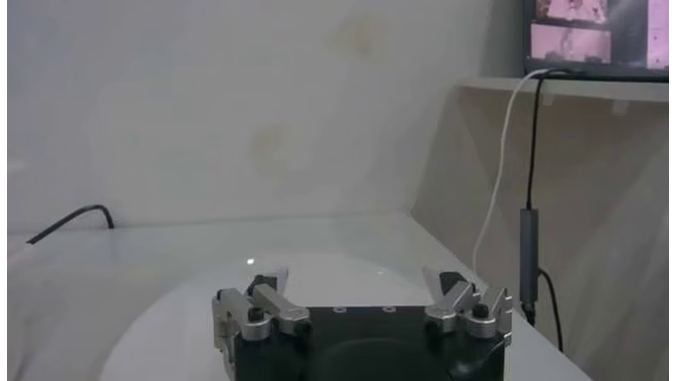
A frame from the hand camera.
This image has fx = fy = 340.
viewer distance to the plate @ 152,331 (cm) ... 32
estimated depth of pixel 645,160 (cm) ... 81
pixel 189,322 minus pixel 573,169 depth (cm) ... -45
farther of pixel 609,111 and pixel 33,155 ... pixel 609,111
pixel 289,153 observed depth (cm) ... 60
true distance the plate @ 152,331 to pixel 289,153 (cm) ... 36
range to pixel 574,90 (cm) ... 42
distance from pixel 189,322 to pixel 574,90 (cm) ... 52
